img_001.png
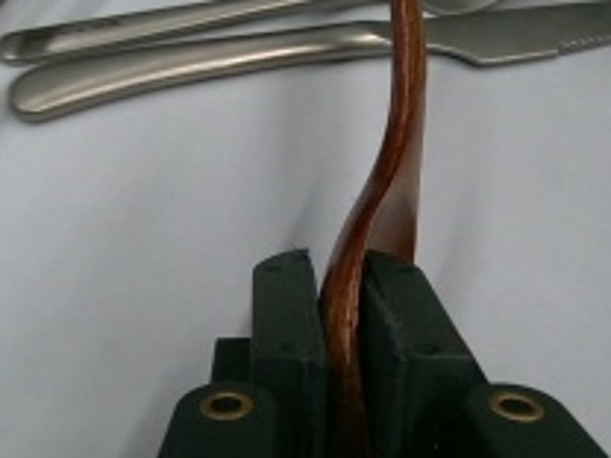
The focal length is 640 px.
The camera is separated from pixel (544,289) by 16 centimeters.
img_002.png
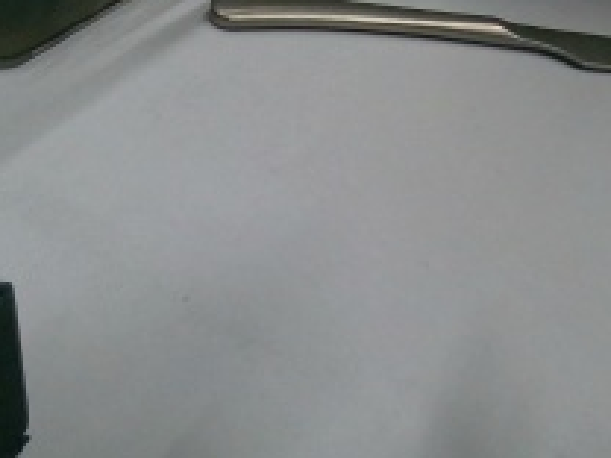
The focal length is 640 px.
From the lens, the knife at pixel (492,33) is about 25 centimeters away.
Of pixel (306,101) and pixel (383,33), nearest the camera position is pixel (306,101).
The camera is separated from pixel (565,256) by 18 centimeters.
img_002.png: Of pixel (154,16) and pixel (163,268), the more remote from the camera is pixel (154,16).
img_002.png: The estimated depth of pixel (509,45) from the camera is 25 centimeters.
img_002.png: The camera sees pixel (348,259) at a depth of 17 centimeters.
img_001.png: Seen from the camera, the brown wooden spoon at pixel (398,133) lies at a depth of 11 centimeters.
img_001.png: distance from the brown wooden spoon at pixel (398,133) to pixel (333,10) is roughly 11 centimeters
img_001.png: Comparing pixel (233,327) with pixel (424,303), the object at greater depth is pixel (233,327).
